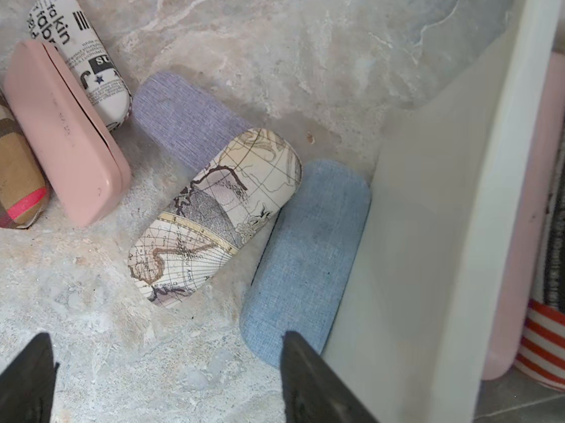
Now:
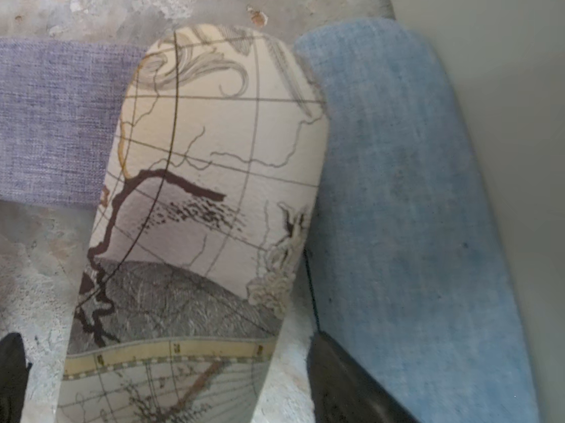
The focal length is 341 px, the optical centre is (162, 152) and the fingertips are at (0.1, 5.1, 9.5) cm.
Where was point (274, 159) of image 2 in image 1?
[269, 188]
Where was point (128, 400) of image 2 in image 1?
[176, 238]
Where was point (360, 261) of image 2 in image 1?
[284, 252]
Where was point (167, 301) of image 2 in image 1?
[208, 213]
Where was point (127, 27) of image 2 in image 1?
[247, 106]
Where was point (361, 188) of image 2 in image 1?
[301, 228]
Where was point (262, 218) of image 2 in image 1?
[255, 204]
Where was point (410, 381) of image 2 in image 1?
[277, 303]
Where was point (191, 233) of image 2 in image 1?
[229, 195]
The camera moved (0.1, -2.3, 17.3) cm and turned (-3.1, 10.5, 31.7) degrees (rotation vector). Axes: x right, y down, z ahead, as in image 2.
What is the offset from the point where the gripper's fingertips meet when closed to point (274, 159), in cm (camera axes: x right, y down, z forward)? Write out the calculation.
In image 1: (269, 188)
Lens distortion: small
With the camera's turn undone = (269, 188) rotated by (3.1, -10.5, -31.7) degrees = (204, 127)
Shift in x = 204 - 274 = -70 px
Pixels from centre = 204 - 162 = 42 px
Depth = (focal length · move right - pixels from centre · move ahead) / shift = (341 · 0.1 - 42 · 17.3) / (-70) = (34.1 - 726.6) / (-70) = -692.5 / (-70) = 9.9 cm
Right of the camera = (x - centre x) · depth / focal length = (274 - 162) · 9.9 / 341 = 3.3 cm
Down from the camera = (y - centre y) · depth / focal length = (159 - 152) · 9.9 / 341 = 0.2 cm
From the fingertips = (right, down, depth) - fingertips = (3.3, 0.2, 9.9) - (0.1, 5.1, 9.5) = (3.2, -4.9, 0.4) cm
Between the fingers? no
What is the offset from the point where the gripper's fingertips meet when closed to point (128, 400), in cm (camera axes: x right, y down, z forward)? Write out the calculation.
In image 1: (176, 238)
Lens distortion: small
With the camera's turn undone = (176, 238) rotated by (3.1, -10.5, -31.7) degrees = (154, 216)
Shift in y = 216 - 400 = -184 px
Pixels from centre = 216 - 152 = 64 px
Depth = (focal length · move down - pixels from centre · move ahead) / shift = (341 · (-2.3) - 64 · 17.3) / (-184) = (-784.3 - 1107.2) / (-184) = -1891.5 / (-184) = 10.3 cm
Right of the camera ≈ -1.0 cm
Down from the camera ≈ 7.0 cm
From the fingertips = (right, down, depth) - fingertips = (-1.0, 7.0, 10.3) - (0.1, 5.1, 9.5) = (-1.1, 1.9, 0.8) cm
Between the fingers? no
